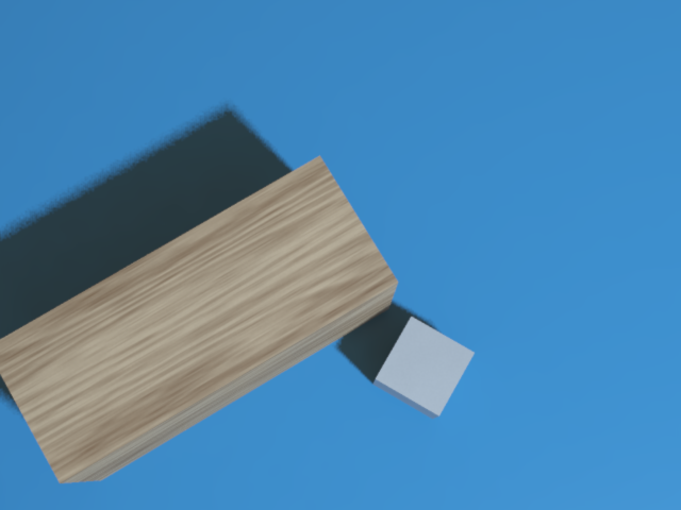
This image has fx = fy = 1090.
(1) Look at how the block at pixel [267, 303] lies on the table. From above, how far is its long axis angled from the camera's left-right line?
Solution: about 31 deg
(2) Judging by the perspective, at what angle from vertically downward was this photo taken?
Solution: about 11 deg
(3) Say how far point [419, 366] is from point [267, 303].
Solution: about 7 cm
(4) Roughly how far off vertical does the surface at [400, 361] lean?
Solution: about 90 deg
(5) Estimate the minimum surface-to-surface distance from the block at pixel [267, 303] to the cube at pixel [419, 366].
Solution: about 1 cm
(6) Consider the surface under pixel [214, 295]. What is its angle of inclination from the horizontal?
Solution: about 0 deg
